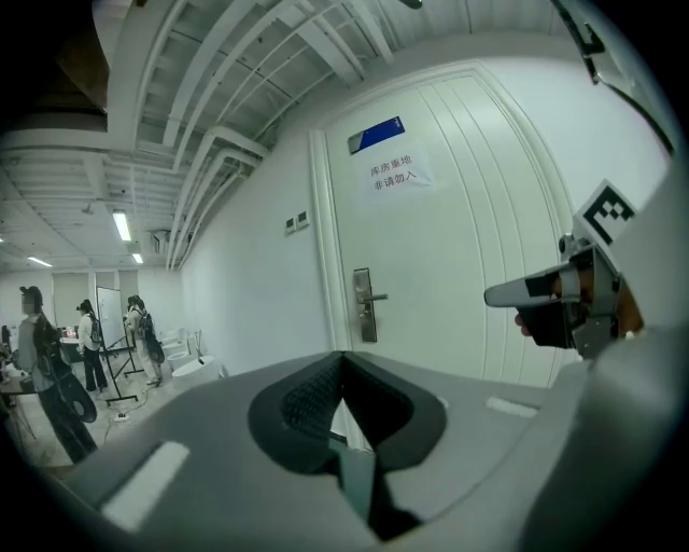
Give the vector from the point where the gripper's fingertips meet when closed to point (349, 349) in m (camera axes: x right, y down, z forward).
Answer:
(0.016, 0.297, 0.631)

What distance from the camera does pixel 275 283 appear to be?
1.017m

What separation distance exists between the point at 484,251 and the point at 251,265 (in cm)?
141.0

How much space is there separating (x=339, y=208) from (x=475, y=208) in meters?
0.565

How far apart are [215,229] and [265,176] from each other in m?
1.137

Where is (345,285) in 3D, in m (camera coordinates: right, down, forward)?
(0.003, 0.038, 0.742)

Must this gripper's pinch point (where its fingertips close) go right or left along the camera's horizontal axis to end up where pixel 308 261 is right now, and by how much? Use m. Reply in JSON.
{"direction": "left", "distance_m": 0.199}

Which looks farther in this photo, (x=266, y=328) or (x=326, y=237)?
(x=266, y=328)

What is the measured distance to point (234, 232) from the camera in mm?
1345

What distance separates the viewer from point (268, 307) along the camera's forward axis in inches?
42.26

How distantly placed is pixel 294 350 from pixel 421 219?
99.6cm

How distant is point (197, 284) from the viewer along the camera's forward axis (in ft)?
7.531

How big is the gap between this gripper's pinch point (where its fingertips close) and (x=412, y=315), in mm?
560

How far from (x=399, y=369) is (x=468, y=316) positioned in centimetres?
59.5

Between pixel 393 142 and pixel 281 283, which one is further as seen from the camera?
pixel 281 283

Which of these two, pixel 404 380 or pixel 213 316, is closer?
pixel 404 380

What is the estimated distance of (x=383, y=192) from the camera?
2.052 feet

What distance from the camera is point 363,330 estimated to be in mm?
701

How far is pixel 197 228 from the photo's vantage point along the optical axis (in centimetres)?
178.5

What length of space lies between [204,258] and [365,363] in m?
2.827

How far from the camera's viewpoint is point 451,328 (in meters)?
0.523

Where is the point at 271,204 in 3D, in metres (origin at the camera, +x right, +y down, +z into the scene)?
(-0.499, -0.501, 1.015)

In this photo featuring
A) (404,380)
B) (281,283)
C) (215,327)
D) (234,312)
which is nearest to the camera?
(404,380)

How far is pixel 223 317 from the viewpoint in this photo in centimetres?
160.1

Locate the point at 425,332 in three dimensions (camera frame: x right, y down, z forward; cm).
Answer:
(31.5, 21.6, 57.3)

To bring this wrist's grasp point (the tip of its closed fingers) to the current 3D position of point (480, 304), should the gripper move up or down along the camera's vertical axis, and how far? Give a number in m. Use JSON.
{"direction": "down", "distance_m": 0.044}

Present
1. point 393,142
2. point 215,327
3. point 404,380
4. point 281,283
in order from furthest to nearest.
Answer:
point 215,327, point 281,283, point 393,142, point 404,380
